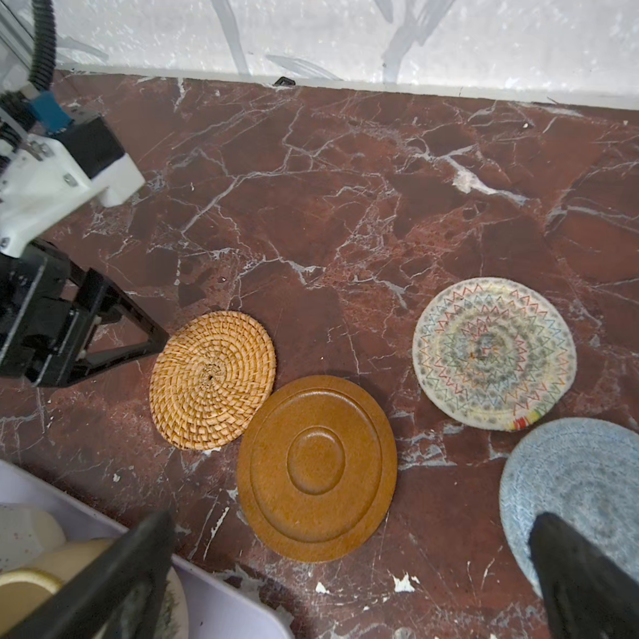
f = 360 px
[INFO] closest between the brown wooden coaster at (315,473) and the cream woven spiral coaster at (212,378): the brown wooden coaster
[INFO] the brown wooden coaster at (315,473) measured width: 10.8 cm
